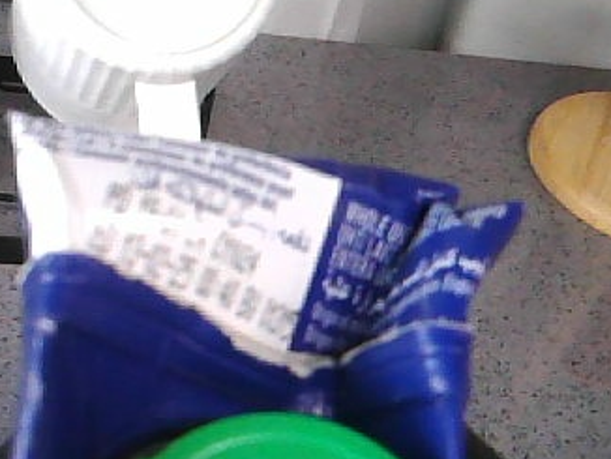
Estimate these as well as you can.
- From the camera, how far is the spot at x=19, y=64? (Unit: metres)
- Approximately 0.319 meters.
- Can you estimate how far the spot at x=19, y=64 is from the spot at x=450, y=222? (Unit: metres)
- The distance is about 0.263 meters.
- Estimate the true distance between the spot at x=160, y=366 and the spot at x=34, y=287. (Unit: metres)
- Roughly 0.014 meters in a straight line.
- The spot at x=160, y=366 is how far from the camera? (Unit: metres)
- Maybe 0.086 meters.
